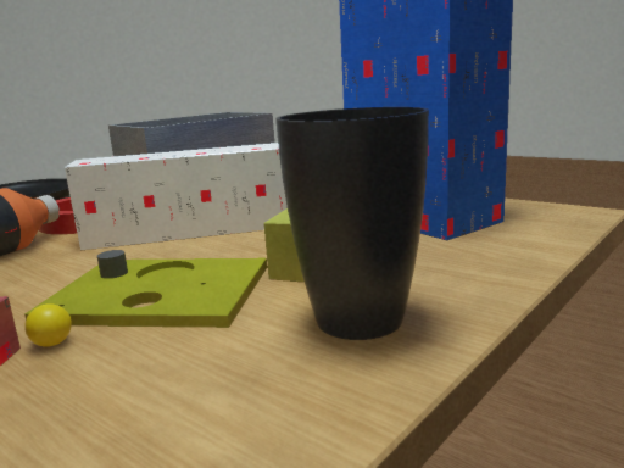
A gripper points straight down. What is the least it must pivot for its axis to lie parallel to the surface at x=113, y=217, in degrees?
0
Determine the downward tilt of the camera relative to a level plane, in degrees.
17
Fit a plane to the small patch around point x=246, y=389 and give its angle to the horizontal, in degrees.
0
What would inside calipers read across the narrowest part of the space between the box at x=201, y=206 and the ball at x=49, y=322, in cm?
20
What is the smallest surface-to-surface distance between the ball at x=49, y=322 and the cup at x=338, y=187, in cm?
15
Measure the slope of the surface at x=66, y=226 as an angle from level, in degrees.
90
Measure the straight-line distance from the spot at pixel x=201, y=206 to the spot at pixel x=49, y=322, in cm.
25
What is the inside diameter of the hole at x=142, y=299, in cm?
3
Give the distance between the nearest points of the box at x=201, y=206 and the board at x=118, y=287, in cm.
7
